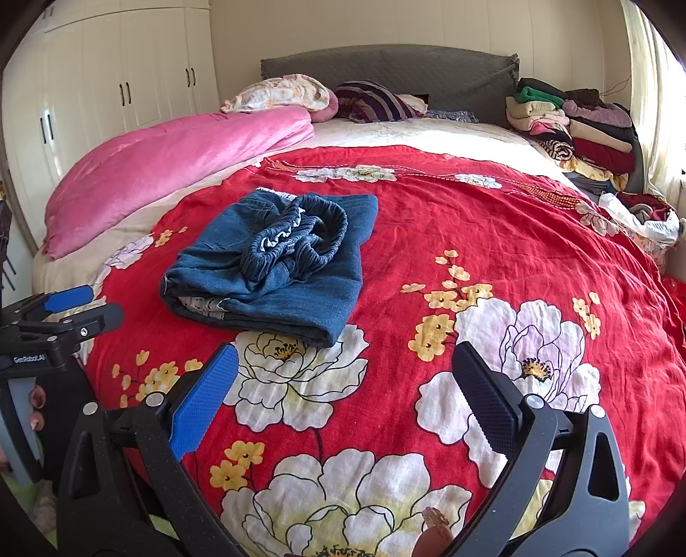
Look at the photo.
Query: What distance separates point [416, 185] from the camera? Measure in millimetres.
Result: 425mm
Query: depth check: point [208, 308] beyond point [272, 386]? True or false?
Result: true
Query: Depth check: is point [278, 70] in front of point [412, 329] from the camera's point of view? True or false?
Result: false
